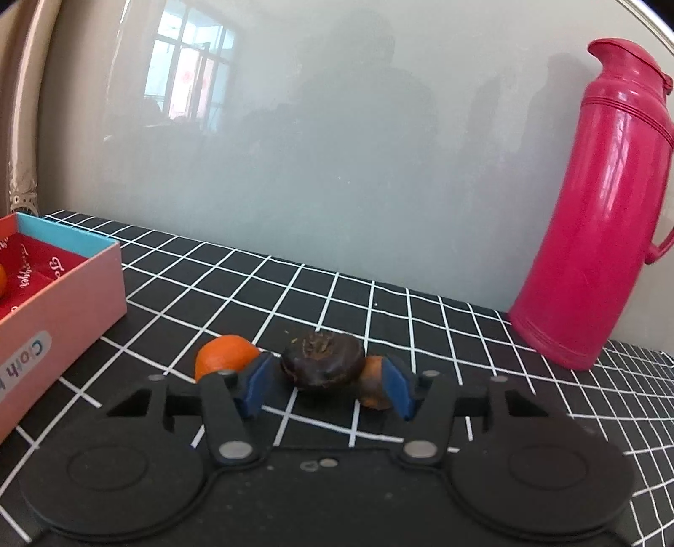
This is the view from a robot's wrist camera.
Q: What's the range from the camera to the spot at (435, 211)?
A: 330 millimeters
Q: What depth does the camera see the spot at (443, 309) at?
A: 314 millimeters
Q: Camera-to-spot at (371, 274) range?
A: 369 millimeters
Q: Looking at this photo, what's the depth of the spot at (546, 242)?
A: 280 millimeters
Q: Say the depth of the spot at (380, 50).
A: 263 millimeters
Q: Please estimate how far the spot at (546, 242) lies from the spot at (443, 309).
A: 141 millimeters
Q: If you stretched a string from the spot at (435, 211) straight to the spot at (407, 290), how long would it be?
A: 95 millimeters
Q: What's the range from the camera to the spot at (407, 290)?
A: 335 millimeters
